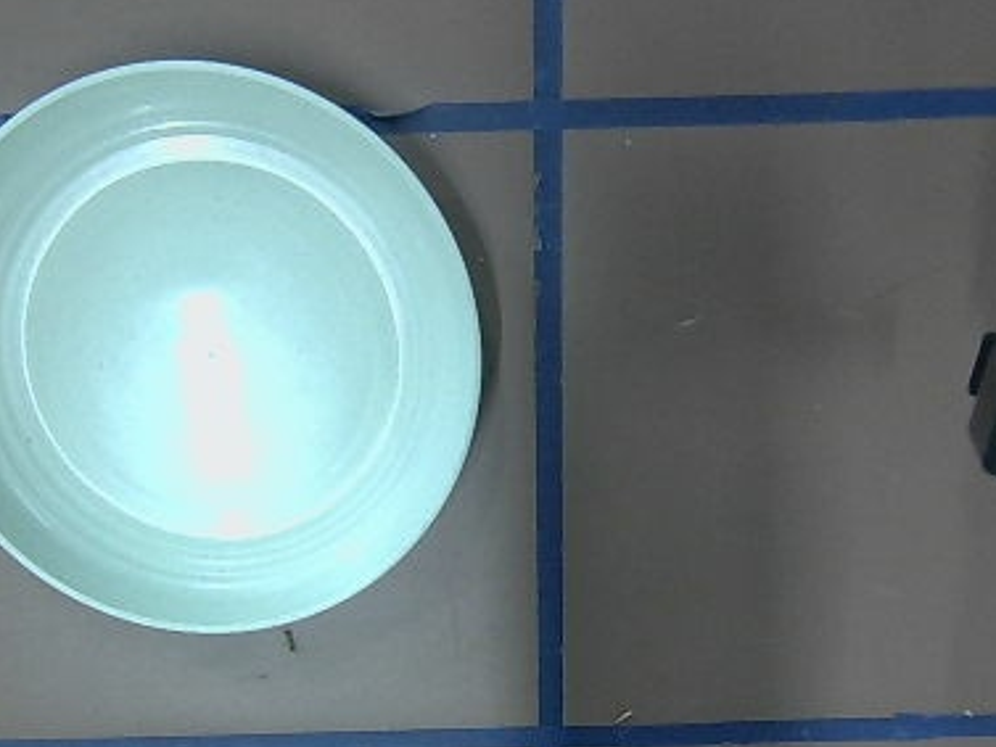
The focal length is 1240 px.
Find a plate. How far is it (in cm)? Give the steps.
Position in the image: (194, 325)
Endpoints: (195, 62), (195, 629)
Span in pixels = 629 - 62 = 567 px
Physical span ≈ 19.7 cm
Depth = focal length · physical span / span in pixels = 1240 · 19.7 / 567 = 43.1 cm
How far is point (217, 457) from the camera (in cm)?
45.5
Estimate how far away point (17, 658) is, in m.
0.48
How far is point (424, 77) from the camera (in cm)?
42.7
